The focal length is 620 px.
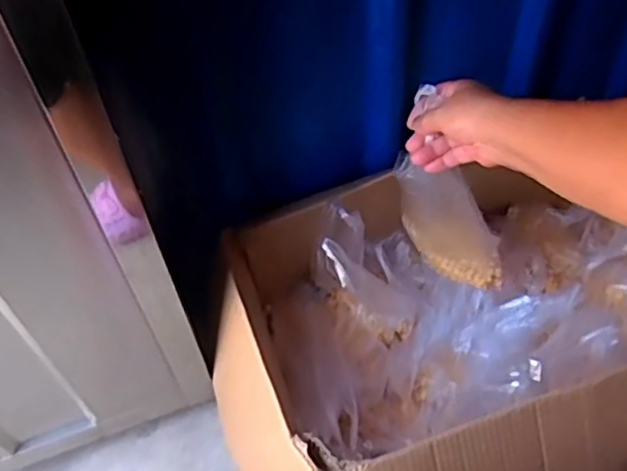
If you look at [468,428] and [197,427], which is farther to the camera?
[197,427]

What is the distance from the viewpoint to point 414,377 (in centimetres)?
81.4

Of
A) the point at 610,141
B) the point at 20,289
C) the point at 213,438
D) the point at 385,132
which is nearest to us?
the point at 610,141

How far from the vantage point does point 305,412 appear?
2.176 ft

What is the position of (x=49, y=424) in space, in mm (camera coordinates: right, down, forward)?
(-310, 222, 751)

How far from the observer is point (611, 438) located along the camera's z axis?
0.578m

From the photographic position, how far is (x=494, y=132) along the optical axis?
503mm

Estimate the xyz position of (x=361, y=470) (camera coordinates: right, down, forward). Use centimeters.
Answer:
(4.1, 20.0, 53.9)

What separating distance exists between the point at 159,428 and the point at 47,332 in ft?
0.927

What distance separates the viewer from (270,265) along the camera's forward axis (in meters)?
0.785

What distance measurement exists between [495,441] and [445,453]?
0.051 meters

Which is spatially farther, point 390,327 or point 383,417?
point 390,327

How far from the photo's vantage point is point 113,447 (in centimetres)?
82.3

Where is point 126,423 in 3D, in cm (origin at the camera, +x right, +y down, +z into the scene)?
(-23.3, 23.3, 79.3)

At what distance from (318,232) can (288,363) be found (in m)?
0.160

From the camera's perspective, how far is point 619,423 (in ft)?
1.884

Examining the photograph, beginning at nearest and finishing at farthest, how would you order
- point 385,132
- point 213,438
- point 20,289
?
1. point 20,289
2. point 385,132
3. point 213,438

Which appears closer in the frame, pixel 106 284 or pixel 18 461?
pixel 106 284

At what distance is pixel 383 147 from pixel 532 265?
0.281 meters

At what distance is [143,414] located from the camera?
0.794 meters

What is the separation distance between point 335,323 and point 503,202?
1.054 ft

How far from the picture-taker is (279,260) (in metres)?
0.782

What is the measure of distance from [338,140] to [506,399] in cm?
34.5
